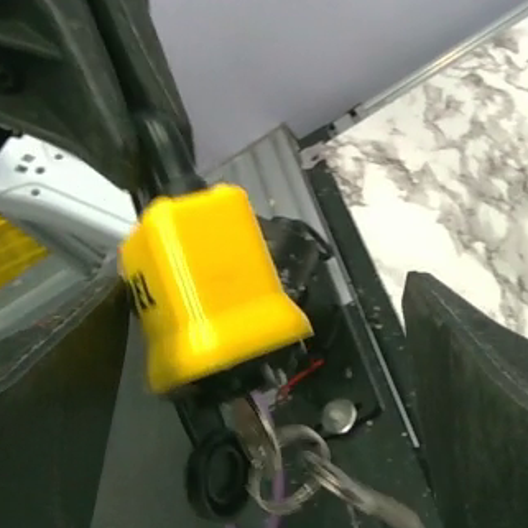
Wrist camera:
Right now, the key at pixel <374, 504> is 0.372 meters from the gripper tips.
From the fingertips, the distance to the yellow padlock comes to 0.032 meters.
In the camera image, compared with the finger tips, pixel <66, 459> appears lower.
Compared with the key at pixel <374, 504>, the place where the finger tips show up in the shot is higher.
